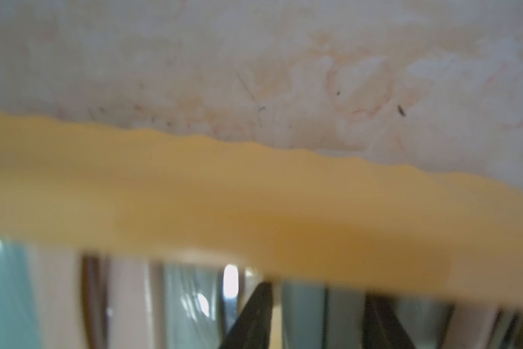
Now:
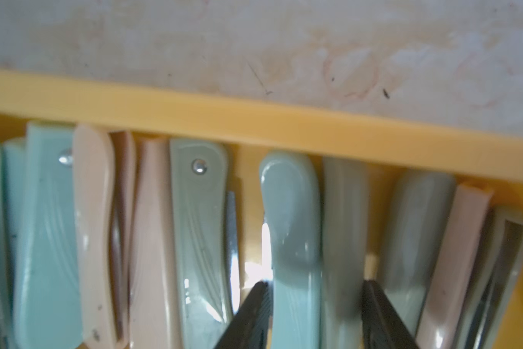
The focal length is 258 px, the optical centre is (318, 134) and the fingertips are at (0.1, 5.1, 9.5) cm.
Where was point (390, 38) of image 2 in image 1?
[407, 44]
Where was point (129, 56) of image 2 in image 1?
[91, 63]
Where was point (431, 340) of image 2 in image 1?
out of view
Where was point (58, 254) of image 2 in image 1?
[10, 298]
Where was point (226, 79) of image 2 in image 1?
[210, 92]
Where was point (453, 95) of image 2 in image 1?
[480, 113]
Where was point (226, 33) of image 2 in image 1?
[209, 37]
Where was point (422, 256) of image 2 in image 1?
[432, 316]
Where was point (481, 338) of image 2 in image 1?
out of view
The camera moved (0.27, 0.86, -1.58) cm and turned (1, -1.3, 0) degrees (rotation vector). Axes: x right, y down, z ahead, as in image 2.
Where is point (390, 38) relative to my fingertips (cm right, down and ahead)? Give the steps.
In image 1: (407, 44)
Lens distortion: small
With the camera's turn undone = (407, 44) rotated by (-1, 1.3, 0) degrees = (413, 48)
Parallax in x = 413 − 390 = 23 px
Pixels from centre = 413 − 318 = 95 px
Depth = (focal length × move right − pixels from centre × move ahead) ÷ parallax = (258 × 0.27 − 95 × (-1.58)) ÷ 23 = (69.66 − (-150.1)) ÷ 23 = 219.76 ÷ 23 = 9.6 cm
Right of the camera ≈ 2.7 cm
Down from the camera ≈ -3.3 cm
From the fingertips = (right, down, depth) − fingertips = (2.7, -3.3, 9.6) − (0.1, 5.1, 9.5) = (2.6, -8.4, 0.1) cm
Between the fingers? no
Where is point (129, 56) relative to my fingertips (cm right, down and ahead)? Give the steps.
In image 1: (91, 63)
Lens distortion: small
With the camera's turn undone = (91, 63) rotated by (-1, 1.3, 0) degrees = (102, 69)
Parallax in x = 102 − 129 = -27 px
Pixels from centre = 102 − 318 = -216 px
Depth = (focal length × move right − pixels from centre × move ahead) ÷ parallax = (258 × 0.27 − (-216) × (-1.58)) ÷ (-27) = (69.66 − 341.28) ÷ (-27) = -271.62 ÷ (-27) = 10.1 cm
Right of the camera ≈ -7.4 cm
Down from the camera ≈ -2.8 cm
From the fingertips = (right, down, depth) − fingertips = (-7.4, -2.8, 10.1) − (0.1, 5.1, 9.5) = (-7.5, -7.9, 0.6) cm
Between the fingers? no
